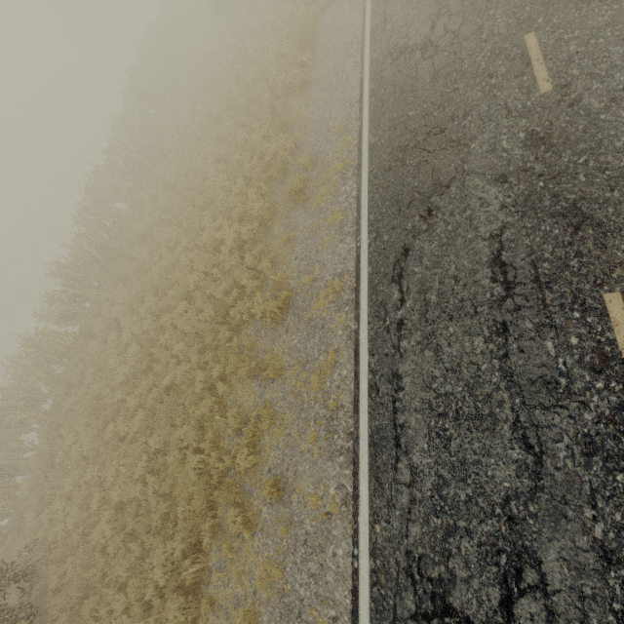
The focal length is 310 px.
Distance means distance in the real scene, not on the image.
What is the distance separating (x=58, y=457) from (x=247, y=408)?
29.3ft

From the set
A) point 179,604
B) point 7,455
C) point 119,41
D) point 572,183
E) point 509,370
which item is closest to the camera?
point 509,370

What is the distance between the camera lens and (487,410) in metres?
4.50

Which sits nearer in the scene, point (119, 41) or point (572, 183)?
point (572, 183)

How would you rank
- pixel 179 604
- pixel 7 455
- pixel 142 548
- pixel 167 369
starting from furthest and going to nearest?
pixel 7 455 > pixel 167 369 > pixel 142 548 > pixel 179 604

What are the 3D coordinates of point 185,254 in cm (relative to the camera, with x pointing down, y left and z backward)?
(-209, 463, -1145)

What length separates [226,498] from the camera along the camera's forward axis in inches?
243

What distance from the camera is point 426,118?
280 inches

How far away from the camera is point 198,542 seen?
688cm

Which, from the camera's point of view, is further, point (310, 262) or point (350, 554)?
point (310, 262)

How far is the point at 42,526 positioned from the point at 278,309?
10988mm

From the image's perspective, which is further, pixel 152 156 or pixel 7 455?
pixel 152 156

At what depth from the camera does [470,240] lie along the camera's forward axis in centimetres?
552

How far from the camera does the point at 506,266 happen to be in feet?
16.5

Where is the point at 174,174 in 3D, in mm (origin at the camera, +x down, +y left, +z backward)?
(-6350, 6350, -14359)

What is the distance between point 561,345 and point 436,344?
1642 mm

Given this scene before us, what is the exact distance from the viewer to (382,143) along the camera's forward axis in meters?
7.66

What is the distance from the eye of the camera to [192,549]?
22.0 feet

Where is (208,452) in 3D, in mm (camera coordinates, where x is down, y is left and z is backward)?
(3302, 2434, -7312)

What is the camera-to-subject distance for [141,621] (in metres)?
6.78

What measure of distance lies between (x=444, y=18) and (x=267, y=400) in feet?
34.4

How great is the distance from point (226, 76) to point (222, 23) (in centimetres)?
577
